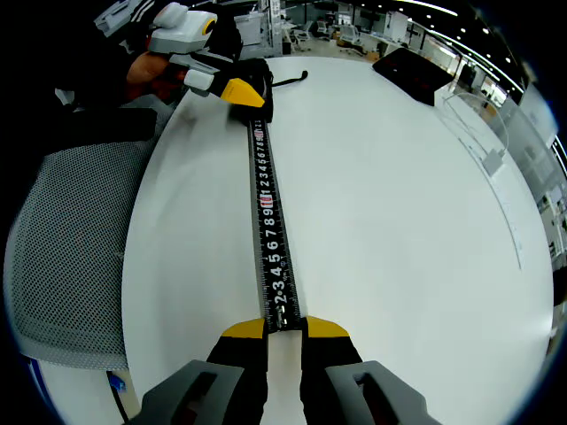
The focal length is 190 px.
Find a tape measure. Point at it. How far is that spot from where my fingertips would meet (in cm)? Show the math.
Where the fingertips would meet: pixel (290, 310), depth ~ 12.5 cm
Tape measure: pixel (275, 269), depth ~ 12.5 cm
Ahead = object depth - fingertip depth = 12.5 - 12.5 = 0.0 cm
Right of the fingertips ~ -1.1 cm
Down from the fingertips ~ -3.2 cm
Distance = sqrt(ahead**2 + right**2 + down**2) = sqrt(0.0**2 + (-1.1)**2 + (-3.2)**2) = 3.4 cm
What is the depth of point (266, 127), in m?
0.21
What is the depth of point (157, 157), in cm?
20.7
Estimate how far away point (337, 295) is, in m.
0.13
